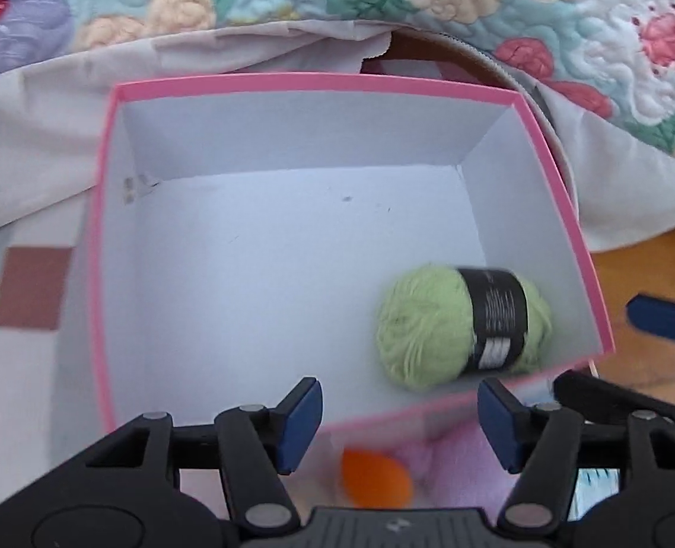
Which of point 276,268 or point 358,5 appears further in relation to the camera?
point 276,268

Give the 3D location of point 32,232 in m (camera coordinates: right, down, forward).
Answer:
(-0.254, -0.035, 0.303)

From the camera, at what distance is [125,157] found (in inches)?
10.37

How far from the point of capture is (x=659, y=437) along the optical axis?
0.236 ft

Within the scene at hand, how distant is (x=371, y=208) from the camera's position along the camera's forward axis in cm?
35.8

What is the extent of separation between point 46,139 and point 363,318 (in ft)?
0.92

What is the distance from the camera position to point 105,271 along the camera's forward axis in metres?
0.20

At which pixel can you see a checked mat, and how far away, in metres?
(28,284), 0.285 metres

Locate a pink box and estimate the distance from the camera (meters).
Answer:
(575, 226), 0.264 meters

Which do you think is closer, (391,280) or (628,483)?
(628,483)

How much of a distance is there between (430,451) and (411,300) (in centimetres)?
10.4

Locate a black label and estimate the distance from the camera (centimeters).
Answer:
[497, 314], 26.7 centimeters

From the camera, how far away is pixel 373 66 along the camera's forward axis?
14.45 inches

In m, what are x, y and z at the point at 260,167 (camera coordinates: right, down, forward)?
(-0.063, -0.085, 0.345)

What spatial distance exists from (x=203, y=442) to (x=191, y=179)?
0.28 metres

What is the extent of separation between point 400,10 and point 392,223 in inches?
6.60

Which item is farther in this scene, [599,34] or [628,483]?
[599,34]

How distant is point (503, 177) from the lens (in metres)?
0.33

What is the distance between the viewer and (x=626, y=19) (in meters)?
0.21

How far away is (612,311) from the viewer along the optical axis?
40.0 centimetres
